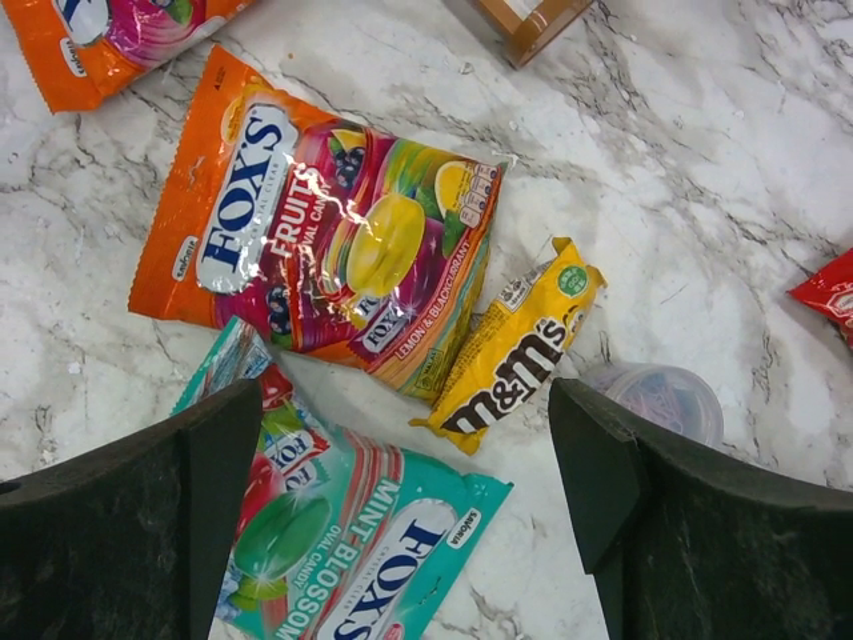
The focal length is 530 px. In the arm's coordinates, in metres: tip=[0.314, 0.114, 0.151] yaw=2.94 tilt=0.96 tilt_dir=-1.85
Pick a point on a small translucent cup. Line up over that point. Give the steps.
Small translucent cup: at (660, 402)
Spot straight below the gripper: (386, 376)
Error right in the image ≈ 0.137 m
Error up in the image ≈ -0.015 m
Image right, in the arm's axes = (cos(yaw), sin(yaw)) = (cos(2.94), sin(2.94)) = (-0.980, 0.200)
Image up, in the arm's axes = (-sin(yaw), cos(yaw)) = (-0.200, -0.980)
Move = error right × image right + error up × image up = 0.137 × (-0.980, 0.200) + (-0.015) × (-0.200, -0.980) = (-0.131, 0.042) m
Goal = tip + move = (0.314, 0.114) + (-0.131, 0.042) = (0.183, 0.156) m
Distance to move = √((-0.131)² + 0.042²) = 0.138 m
Lined up before the move (within 0.02 m)? 0.138 ≥ 0.02, so no
